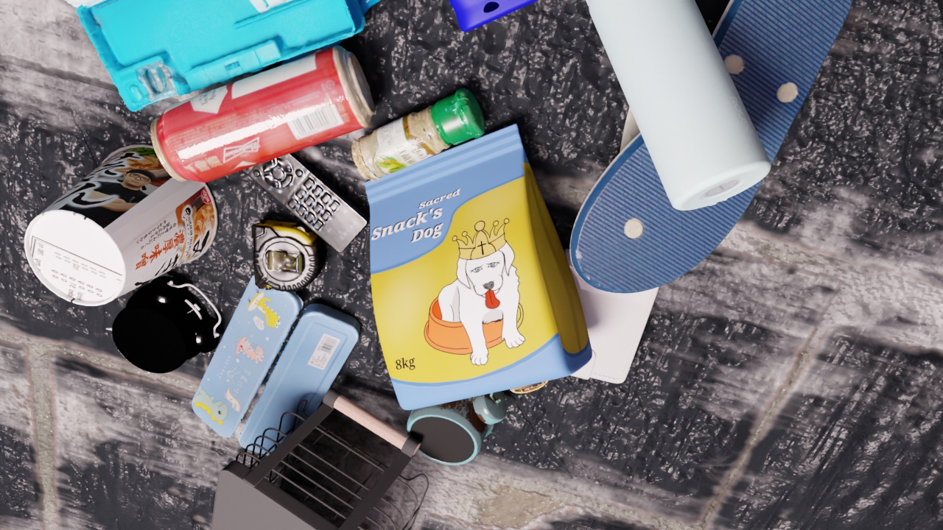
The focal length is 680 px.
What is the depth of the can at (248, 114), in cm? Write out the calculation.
Edge pixels: (156, 155), (366, 80)
Actual span: about 18.1 cm
Apparent span = sqrt((366 - 156)^2 + (155 - 80)^2) = 223 px
Distance = focal length * actual span / apparent span = 680 * 18.1 / 223 = 55.2 cm
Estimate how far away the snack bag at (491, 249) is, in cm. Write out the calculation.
Edge pixels: (427, 158), (504, 391)
Actual span: about 20.9 cm
Apparent span = sqrt((504 - 427)^2 + (391 - 158)^2) = 245 px
Distance = focal length * actual span / apparent span = 680 * 20.9 / 245 = 58.0 cm
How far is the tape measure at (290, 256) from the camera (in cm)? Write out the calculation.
Edge pixels: (286, 222), (286, 291)
Actual span: about 6.4 cm
Apparent span = 291 - 222 = 69 px
Distance = focal length * actual span / apparent span = 680 * 6.4 / 69 = 63.1 cm
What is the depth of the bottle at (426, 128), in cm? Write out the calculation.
Edge pixels: (357, 167), (481, 108)
Actual span: about 11.5 cm
Apparent span = sqrt((481 - 357)^2 + (167 - 108)^2) = 137 px
Distance = focal length * actual span / apparent span = 680 * 11.5 / 137 = 57.1 cm
